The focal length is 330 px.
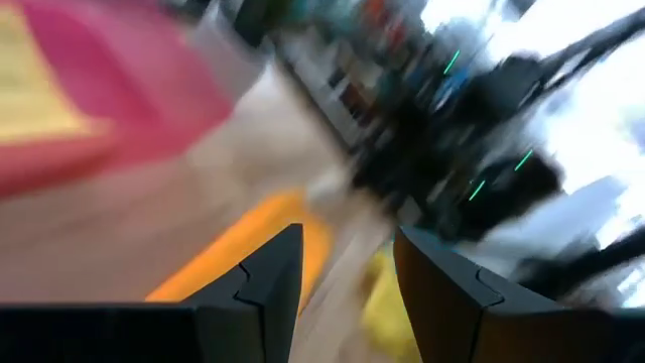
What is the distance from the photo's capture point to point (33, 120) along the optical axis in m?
0.209

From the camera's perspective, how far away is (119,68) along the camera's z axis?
0.315 meters

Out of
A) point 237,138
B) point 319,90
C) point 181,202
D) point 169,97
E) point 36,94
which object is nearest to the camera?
point 36,94

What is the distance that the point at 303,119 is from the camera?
639 millimetres

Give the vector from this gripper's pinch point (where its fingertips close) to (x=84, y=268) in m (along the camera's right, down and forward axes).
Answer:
(-0.158, 0.032, 0.089)

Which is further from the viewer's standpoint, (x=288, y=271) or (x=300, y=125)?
(x=300, y=125)

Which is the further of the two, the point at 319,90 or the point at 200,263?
the point at 319,90

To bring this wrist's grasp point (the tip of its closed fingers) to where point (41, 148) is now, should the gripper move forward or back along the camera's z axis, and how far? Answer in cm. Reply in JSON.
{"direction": "forward", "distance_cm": 5.2}

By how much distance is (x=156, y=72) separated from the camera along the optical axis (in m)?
0.317

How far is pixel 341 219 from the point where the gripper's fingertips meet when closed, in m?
0.402

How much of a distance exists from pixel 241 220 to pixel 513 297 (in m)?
0.296

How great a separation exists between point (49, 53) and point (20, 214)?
0.496 feet

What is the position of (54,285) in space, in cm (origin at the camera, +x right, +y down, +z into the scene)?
(-15.2, 5.7, 18.2)

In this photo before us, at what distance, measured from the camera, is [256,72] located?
42.6 cm

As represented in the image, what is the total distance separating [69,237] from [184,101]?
0.165 meters

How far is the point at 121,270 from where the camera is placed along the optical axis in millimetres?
214

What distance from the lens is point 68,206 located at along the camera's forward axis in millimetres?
209

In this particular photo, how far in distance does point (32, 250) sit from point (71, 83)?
150mm

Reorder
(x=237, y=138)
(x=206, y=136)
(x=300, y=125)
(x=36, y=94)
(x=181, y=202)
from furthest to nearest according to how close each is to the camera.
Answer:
(x=300, y=125) > (x=237, y=138) > (x=206, y=136) > (x=181, y=202) > (x=36, y=94)

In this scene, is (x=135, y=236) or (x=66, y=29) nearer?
(x=135, y=236)

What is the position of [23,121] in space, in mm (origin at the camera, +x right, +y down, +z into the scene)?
(-189, -40, 203)

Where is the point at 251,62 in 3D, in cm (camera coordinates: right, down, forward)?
(-9.1, -15.2, 40.4)

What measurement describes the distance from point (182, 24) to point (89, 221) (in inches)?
14.30

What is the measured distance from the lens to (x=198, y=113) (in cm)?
31.7

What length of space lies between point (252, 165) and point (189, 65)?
13.9 cm

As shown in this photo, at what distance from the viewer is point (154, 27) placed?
11.99 inches

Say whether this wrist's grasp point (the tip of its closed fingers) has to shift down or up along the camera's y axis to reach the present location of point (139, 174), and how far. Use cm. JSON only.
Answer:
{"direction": "up", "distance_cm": 2.7}
